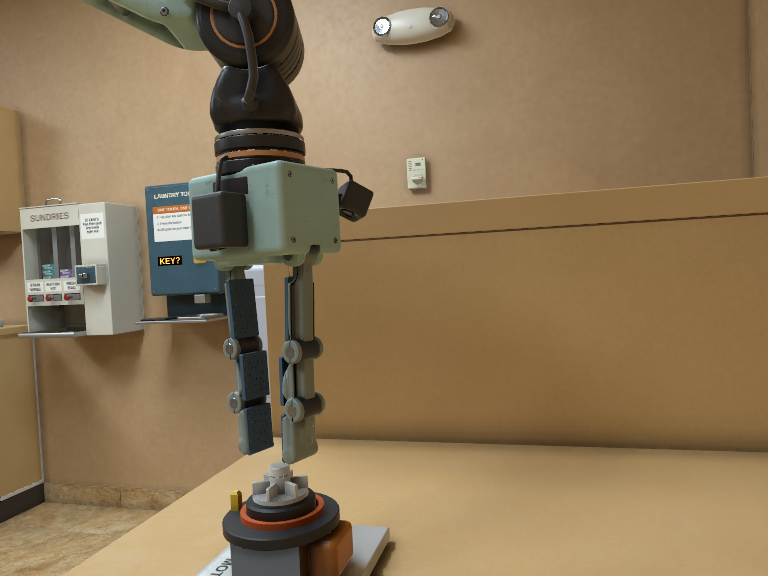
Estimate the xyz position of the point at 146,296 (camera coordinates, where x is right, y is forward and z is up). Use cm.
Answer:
(-111.7, 271.3, -4.0)

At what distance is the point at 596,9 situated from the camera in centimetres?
214.9

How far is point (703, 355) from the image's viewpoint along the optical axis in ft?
2.165

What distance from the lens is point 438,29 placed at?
222.4 centimetres

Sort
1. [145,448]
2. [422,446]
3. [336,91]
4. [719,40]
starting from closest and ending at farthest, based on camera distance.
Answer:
1. [422,446]
2. [719,40]
3. [336,91]
4. [145,448]

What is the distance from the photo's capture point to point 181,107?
2.622 meters

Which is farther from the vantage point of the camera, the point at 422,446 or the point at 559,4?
the point at 559,4

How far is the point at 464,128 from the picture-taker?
7.528 ft

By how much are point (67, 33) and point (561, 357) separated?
2996 millimetres

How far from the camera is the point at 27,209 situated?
2606 millimetres

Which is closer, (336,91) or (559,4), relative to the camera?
(559,4)

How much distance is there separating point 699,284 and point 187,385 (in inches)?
95.60

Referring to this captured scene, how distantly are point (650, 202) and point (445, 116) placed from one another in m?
1.749

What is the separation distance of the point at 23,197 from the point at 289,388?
305.5cm

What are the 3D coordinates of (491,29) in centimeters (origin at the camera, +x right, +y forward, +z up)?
(42.0, 225.1, 100.9)

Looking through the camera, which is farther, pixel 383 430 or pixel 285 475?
pixel 383 430

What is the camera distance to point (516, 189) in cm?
225.2

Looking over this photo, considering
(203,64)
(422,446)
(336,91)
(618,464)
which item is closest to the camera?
(618,464)

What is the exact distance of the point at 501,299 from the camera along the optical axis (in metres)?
0.716

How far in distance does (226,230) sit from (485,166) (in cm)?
202.7

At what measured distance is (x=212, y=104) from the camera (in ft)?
1.263

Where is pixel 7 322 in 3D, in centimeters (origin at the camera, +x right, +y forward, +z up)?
(-191.6, 293.5, -17.6)

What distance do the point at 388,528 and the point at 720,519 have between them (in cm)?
28.1
